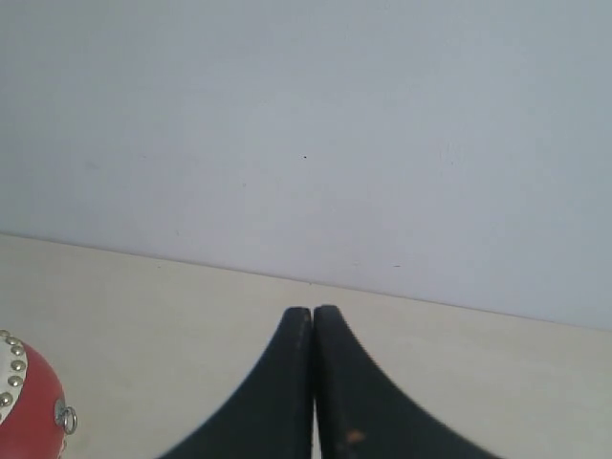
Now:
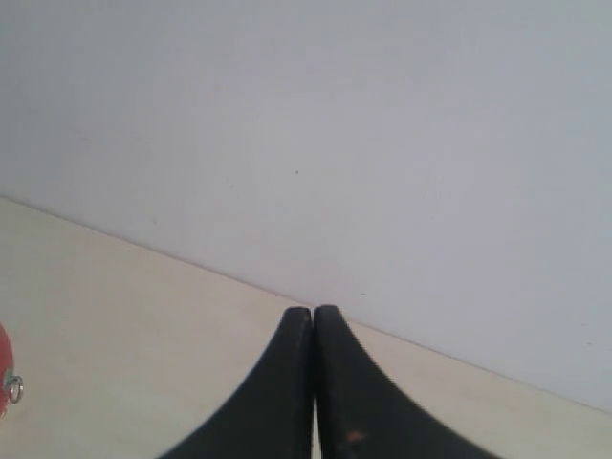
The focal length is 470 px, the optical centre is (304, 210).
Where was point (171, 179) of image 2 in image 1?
[182, 187]
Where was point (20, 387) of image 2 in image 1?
[74, 418]
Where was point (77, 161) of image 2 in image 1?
[90, 187]
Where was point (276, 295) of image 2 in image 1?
[310, 283]
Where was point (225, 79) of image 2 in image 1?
[212, 75]
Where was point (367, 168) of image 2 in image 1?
[375, 137]
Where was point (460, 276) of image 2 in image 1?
[494, 230]
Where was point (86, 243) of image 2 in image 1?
[115, 266]
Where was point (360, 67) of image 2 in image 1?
[345, 32]
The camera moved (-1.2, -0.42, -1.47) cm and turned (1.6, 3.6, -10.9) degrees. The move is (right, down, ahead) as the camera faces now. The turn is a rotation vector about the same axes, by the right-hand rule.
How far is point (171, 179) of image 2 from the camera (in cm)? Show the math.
In image 1: (182, 187)
Lens distortion: small
Corrected for the turn = (182, 187) rotated by (-1.6, -3.6, 10.9) degrees = (156, 174)
Parallax in x = 156 - 171 = -15 px
Pixels from centre = 156 - 304 = -148 px
Depth = (focal length * move right - pixels from centre * move ahead) / parallax = (470 * (-1.2) - (-148) * (-1.47)) / (-15) = (-564 - 217.56) / (-15) = -781.56 / (-15) = 52.1 cm
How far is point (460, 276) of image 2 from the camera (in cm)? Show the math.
In image 1: (494, 230)
Lens distortion: small
Corrected for the turn = (494, 230) rotated by (-1.6, -3.6, 10.9) degrees = (453, 275)
Parallax in x = 453 - 460 = -7 px, too small to triangulate
Estimated depth ≈ 45.9 cm
